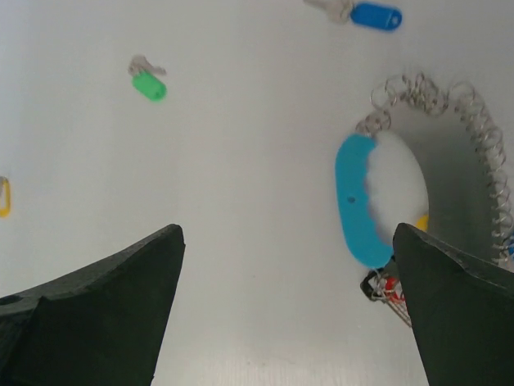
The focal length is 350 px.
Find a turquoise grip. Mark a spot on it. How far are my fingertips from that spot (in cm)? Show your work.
Where the fingertips would meet: at (287, 230), depth ≈ 14.9 cm
Turquoise grip: at (369, 250), depth ≈ 28.6 cm
Forward = object depth - fingertip depth = 28.6 - 14.9 = 13.7 cm
Right of the fingertips ≈ 6.5 cm
Down from the fingertips ≈ 3.2 cm
Straight-line distance = √(forward² + right² + down²) = √(13.7² + 6.5² + 3.2²) = 15.5 cm
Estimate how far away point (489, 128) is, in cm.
28.2
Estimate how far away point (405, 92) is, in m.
0.31
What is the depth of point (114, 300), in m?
0.09
